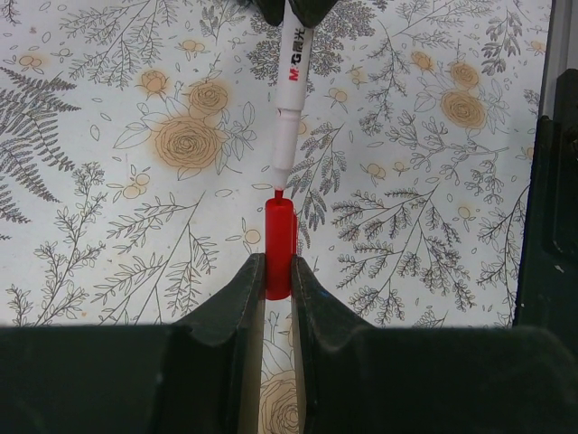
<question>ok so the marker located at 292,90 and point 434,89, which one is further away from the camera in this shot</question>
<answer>Point 434,89 is deeper.</answer>
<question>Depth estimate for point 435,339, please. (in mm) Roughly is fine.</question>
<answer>It's 34 mm away.</answer>
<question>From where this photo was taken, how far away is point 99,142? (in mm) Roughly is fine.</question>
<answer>Approximately 219 mm.</answer>
